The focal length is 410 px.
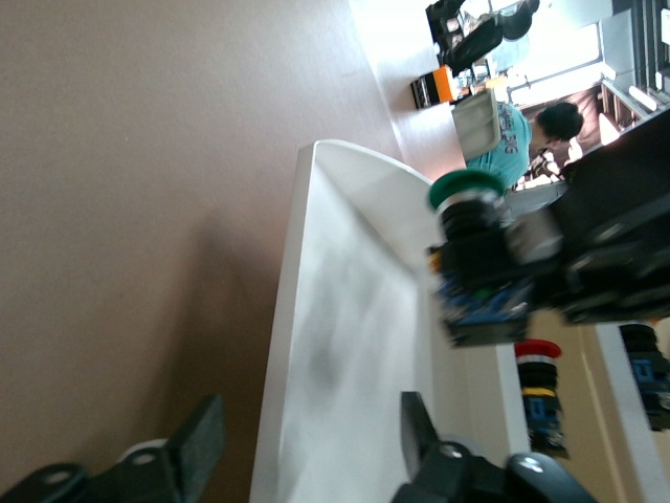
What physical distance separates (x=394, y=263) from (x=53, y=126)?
0.745ft

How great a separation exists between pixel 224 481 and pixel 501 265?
0.636 ft

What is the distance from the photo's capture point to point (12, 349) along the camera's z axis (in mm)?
154

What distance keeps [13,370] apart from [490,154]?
229.4 centimetres

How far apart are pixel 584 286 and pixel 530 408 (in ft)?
0.40

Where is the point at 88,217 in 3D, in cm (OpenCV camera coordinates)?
(-11.8, -1.8, 19.0)

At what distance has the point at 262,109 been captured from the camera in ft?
1.12

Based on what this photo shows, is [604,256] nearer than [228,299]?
Yes

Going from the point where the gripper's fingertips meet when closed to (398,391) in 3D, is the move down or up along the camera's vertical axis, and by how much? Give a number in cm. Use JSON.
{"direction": "down", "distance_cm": 2.8}

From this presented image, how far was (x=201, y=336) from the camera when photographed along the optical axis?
238 mm

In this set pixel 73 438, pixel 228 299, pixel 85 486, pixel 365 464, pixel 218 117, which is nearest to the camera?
pixel 85 486

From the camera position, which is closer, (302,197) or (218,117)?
(302,197)

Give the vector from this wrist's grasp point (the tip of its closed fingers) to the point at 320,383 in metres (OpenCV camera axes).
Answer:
(0.001, 0.004, 0.047)

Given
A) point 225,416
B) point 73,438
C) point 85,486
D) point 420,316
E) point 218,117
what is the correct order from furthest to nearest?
point 420,316
point 218,117
point 225,416
point 73,438
point 85,486

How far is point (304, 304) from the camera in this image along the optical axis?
8.43 inches

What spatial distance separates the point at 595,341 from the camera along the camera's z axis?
0.27m

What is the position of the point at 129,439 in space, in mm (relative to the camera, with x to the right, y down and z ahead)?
(-97, 85, 187)

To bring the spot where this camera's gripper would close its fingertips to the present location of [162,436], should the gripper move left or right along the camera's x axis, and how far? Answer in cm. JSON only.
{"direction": "left", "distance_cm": 7.8}

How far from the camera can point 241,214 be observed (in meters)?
0.29

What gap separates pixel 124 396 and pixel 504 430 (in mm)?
222

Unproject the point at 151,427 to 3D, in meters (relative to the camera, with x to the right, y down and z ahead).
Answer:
(-0.092, 0.084, 0.199)

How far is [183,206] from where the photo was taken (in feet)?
0.80

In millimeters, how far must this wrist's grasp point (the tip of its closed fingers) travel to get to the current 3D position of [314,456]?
43

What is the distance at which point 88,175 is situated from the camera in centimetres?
19.4

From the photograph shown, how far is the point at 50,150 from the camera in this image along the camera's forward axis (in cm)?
18.1

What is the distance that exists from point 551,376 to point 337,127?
13.59 inches
